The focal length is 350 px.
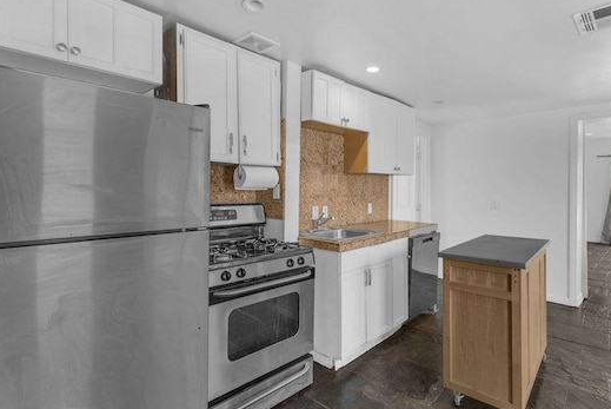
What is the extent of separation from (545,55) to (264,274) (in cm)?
256

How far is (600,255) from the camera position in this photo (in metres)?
6.39

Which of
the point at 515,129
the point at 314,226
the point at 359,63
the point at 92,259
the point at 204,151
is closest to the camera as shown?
the point at 92,259

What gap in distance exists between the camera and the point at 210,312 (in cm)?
185

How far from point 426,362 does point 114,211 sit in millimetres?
2432

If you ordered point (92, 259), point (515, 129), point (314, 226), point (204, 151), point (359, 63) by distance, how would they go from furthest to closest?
point (515, 129) → point (314, 226) → point (359, 63) → point (204, 151) → point (92, 259)

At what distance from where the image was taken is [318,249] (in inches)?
107

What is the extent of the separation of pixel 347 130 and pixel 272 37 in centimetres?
124

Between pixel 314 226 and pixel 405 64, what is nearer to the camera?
pixel 405 64

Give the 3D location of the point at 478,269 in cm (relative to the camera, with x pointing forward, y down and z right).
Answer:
(203, 38, 103)

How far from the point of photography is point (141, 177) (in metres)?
1.53

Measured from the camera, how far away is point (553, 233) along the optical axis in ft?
13.3

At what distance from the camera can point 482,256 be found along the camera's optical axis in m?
2.03

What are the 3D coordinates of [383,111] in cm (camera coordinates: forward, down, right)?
(352, -96, 81)

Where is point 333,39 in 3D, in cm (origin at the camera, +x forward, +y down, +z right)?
(229, -111, 19)

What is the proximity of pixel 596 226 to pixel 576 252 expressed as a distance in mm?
5050

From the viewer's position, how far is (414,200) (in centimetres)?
488

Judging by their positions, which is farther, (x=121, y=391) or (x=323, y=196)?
(x=323, y=196)

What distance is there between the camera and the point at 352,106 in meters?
3.15

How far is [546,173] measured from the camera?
161 inches

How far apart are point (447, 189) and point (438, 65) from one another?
2.65 m

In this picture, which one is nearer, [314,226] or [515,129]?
[314,226]

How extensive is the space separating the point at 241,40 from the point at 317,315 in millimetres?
2066
